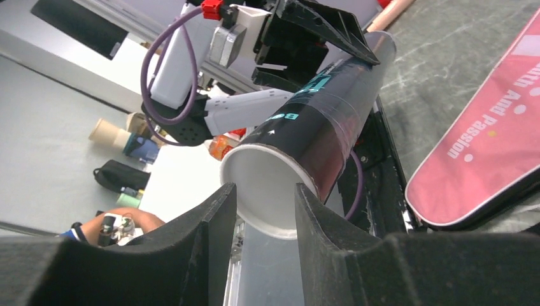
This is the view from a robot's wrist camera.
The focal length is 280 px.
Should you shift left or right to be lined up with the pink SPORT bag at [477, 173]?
right
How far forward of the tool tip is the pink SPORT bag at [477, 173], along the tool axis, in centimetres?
11.2 cm
